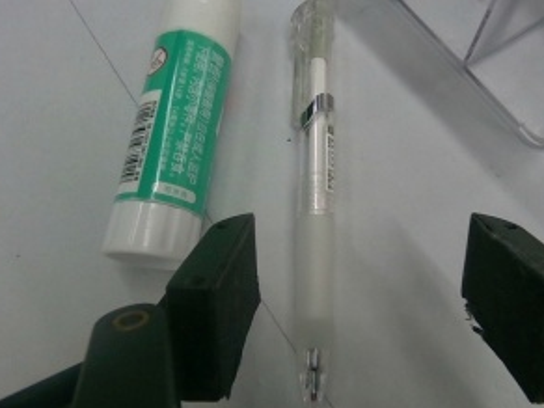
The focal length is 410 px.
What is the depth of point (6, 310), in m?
0.12
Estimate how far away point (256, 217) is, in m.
0.13
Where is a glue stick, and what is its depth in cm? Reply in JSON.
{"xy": [151, 237], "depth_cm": 10.6}
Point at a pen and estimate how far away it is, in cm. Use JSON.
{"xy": [302, 21], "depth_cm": 15.5}
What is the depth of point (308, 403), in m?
0.12
